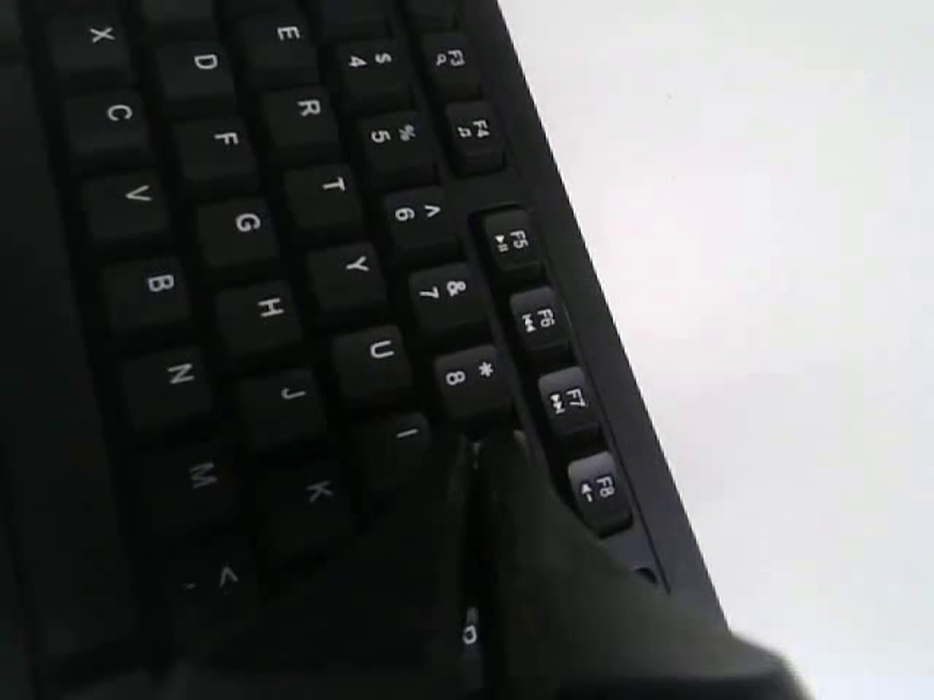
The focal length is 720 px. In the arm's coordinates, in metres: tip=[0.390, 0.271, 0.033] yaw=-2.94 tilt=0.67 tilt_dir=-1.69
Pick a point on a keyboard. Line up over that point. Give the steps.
Keyboard: pixel (294, 248)
Going straight down, the gripper lands at: (443, 522)
Gap right in the picture ≈ -0.033 m
Gap up in the picture ≈ 0.055 m
Picture right, in the arm's axes = (cos(yaw), sin(yaw)) = (cos(-2.94), sin(-2.94)) = (-0.980, -0.200)
Picture up, in the arm's axes = (-sin(yaw), cos(yaw)) = (0.200, -0.980)
Move = gap right × picture right + gap up × picture up = -0.033 × (-0.980, -0.200) + 0.055 × (0.200, -0.980) = (0.043, -0.047) m
Goal = tip + move = (0.390, 0.271) + (0.043, -0.047) = (0.433, 0.224) m
Length of the move = √(0.043² + (-0.047)²) = 0.064 m
Already lined up (within 0.02 m)? 0.064 ≥ 0.02, so no
